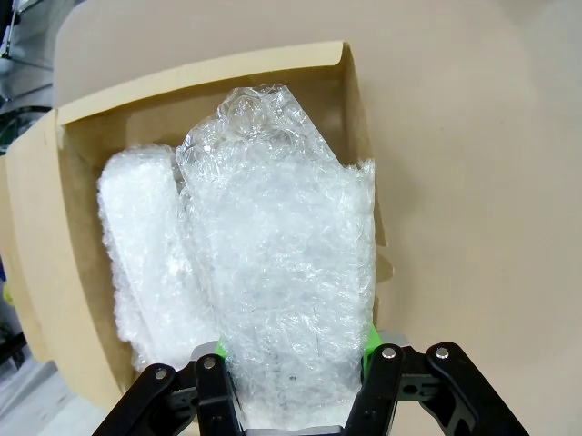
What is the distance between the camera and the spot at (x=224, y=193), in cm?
Approximately 10.2 centimetres

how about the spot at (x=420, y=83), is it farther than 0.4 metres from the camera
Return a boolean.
False

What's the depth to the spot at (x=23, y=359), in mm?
Approximately 1305 millimetres

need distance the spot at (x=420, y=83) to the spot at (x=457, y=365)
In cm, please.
Approximately 20.4 centimetres

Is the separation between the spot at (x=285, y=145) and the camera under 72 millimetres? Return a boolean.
False

